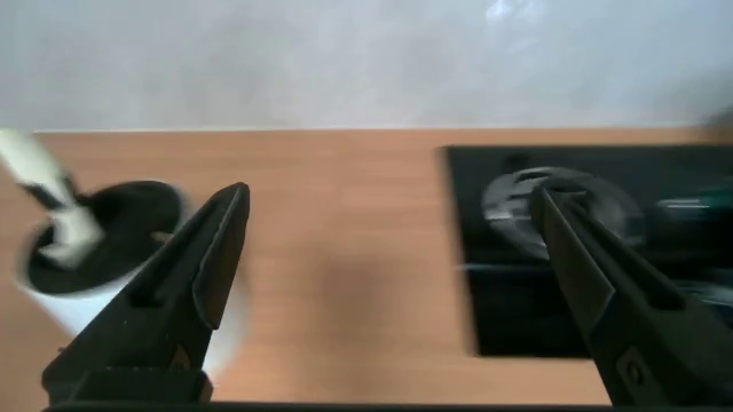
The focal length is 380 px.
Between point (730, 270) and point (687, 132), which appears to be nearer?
point (730, 270)

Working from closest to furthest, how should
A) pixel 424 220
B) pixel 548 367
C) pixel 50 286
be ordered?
1. pixel 50 286
2. pixel 548 367
3. pixel 424 220

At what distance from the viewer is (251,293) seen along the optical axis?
514 mm

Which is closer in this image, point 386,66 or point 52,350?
point 52,350

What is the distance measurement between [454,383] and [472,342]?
0.182ft

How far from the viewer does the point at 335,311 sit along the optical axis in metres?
0.488

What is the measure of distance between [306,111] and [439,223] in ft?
1.337

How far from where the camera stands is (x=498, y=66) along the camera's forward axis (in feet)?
2.383

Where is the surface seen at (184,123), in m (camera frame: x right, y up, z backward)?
(-0.414, 0.184, -0.855)

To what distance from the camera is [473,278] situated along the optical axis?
0.512 metres

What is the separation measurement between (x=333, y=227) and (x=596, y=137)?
55.2 cm

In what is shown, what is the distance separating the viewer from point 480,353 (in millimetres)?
440

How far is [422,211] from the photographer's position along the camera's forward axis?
1.994 ft

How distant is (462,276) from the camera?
51.5 centimetres

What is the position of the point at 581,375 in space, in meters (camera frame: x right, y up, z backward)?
(0.241, -0.194, -0.415)

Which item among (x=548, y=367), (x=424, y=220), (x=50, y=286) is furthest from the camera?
(x=424, y=220)

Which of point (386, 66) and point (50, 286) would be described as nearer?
point (50, 286)

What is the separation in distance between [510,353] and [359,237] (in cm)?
26.0

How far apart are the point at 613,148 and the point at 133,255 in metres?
0.776

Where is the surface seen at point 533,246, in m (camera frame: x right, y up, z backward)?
(0.244, -0.064, -0.542)

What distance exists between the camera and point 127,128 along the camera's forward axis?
2.858 ft

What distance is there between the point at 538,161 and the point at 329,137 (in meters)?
0.404

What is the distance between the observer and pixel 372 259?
545 millimetres
